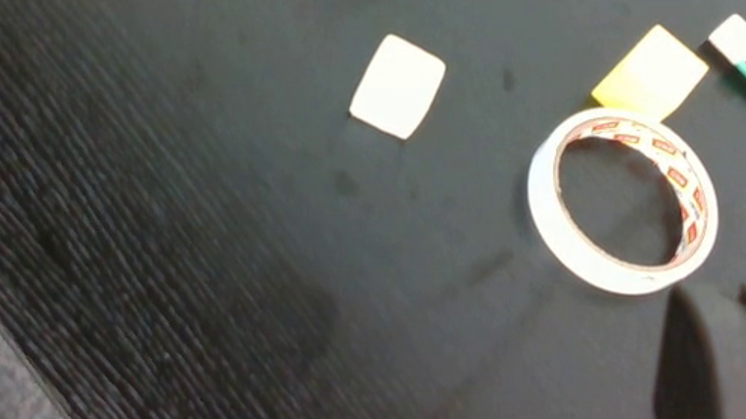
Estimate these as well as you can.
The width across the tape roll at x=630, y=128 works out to 4 inches.
